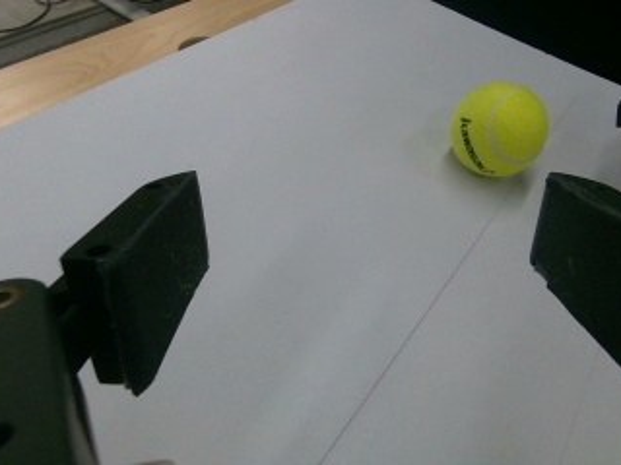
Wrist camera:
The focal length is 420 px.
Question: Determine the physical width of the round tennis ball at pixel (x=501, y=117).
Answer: I'd estimate 0.064 m.

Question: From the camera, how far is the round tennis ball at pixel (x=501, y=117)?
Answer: Roughly 0.277 m from the viewpoint.

